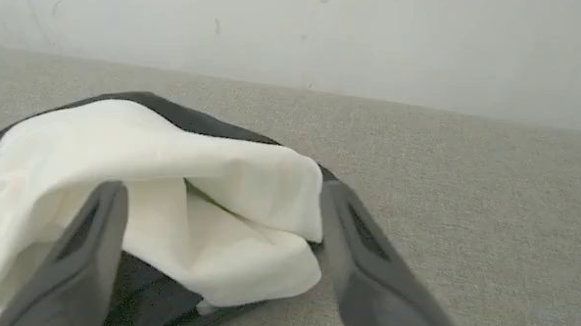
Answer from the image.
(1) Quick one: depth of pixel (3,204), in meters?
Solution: 0.181 m
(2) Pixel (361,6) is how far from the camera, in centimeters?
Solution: 51.9 cm
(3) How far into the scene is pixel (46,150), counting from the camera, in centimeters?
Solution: 18.4 cm
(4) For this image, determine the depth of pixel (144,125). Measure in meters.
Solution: 0.195 m
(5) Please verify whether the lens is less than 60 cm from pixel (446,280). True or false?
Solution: True
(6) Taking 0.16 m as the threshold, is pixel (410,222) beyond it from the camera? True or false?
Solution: True
